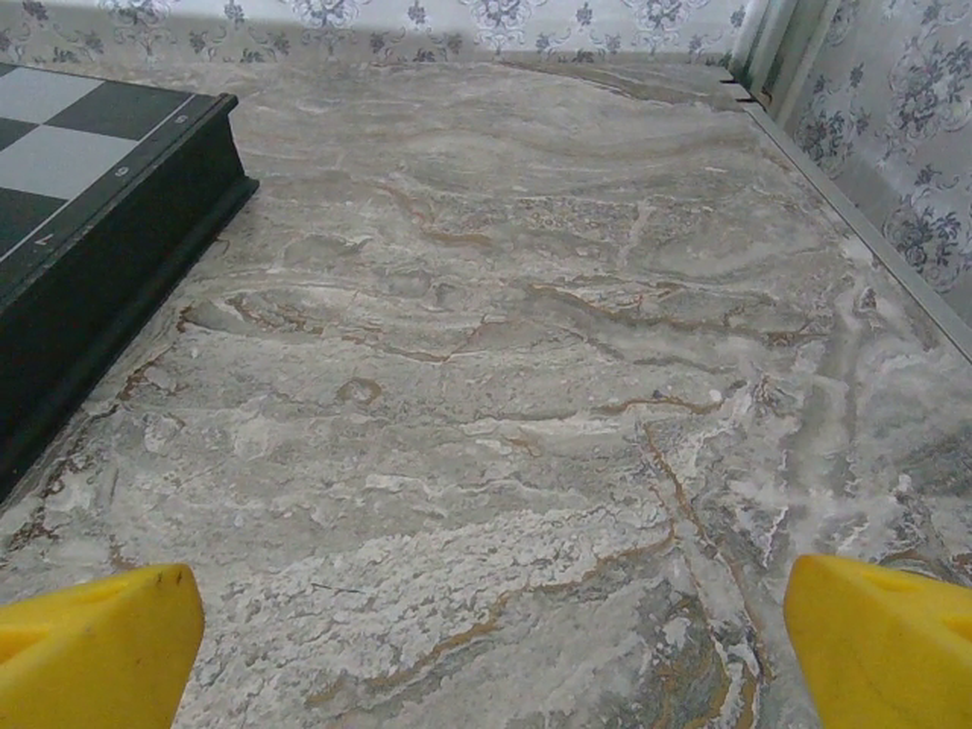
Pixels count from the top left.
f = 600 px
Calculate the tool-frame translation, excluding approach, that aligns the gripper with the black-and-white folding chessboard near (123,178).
left: 126 mm and up: 44 mm
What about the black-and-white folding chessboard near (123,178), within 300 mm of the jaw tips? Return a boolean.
true
